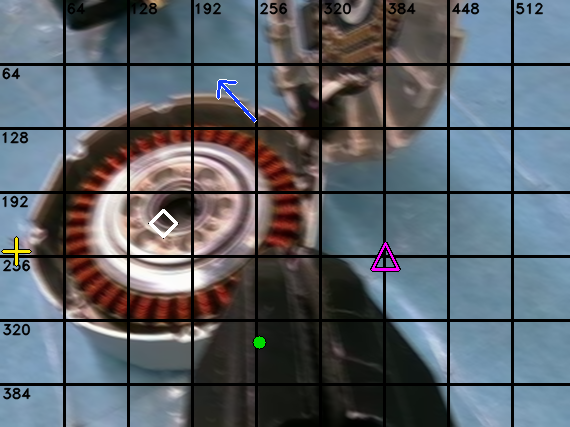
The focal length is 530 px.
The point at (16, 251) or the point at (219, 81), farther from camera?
The point at (219, 81)
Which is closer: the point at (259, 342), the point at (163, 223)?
The point at (259, 342)
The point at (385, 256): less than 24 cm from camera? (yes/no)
Yes
